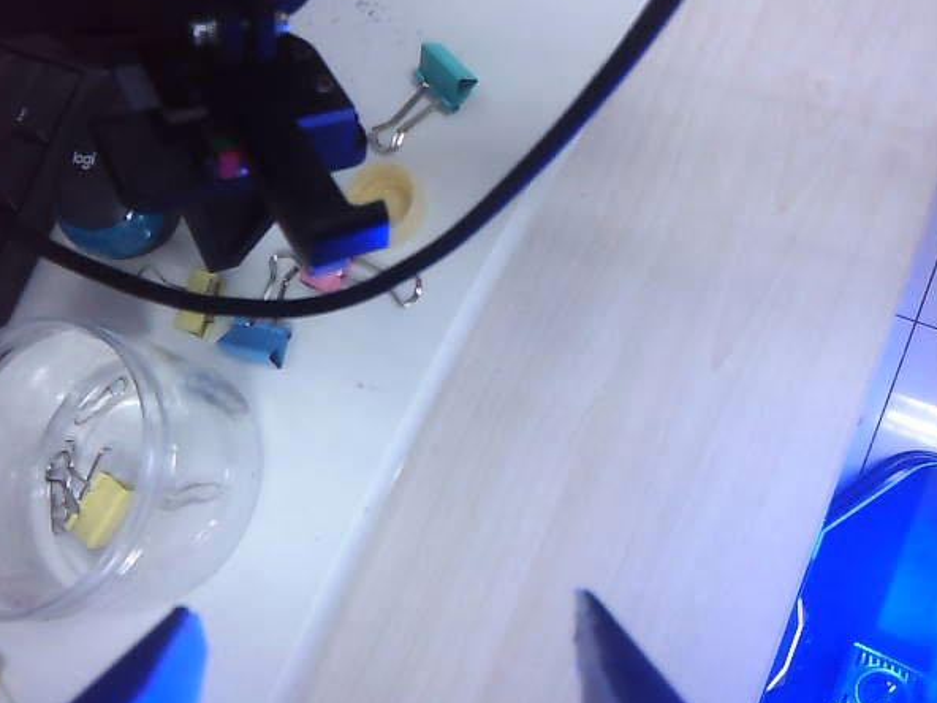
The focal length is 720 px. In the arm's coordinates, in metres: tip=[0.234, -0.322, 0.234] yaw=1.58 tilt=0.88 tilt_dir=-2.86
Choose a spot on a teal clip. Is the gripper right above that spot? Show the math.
Teal clip: at (447, 79)
Spot straight below the gripper: (593, 597)
Gap right in the picture ≈ -0.041 m
Gap up in the picture ≈ 0.199 m
Picture right, in the arm's axes = (cos(yaw), sin(yaw)) = (cos(1.58), sin(1.58)) = (-0.009, 1.000)
Picture up, in the arm's axes = (-sin(yaw), cos(yaw)) = (-1.000, -0.009)
Move = gap right × picture right + gap up × picture up = -0.041 × (-0.009, 1.000) + 0.199 × (-1.000, -0.009) = (-0.199, -0.043) m
Target = tip + move = (0.234, -0.322) + (-0.199, -0.043) = (0.035, -0.365) m
Distance to move = √((-0.199)² + (-0.043)²) = 0.204 m
Lined up (within 0.02 m)? 0.204 ≥ 0.02, so no
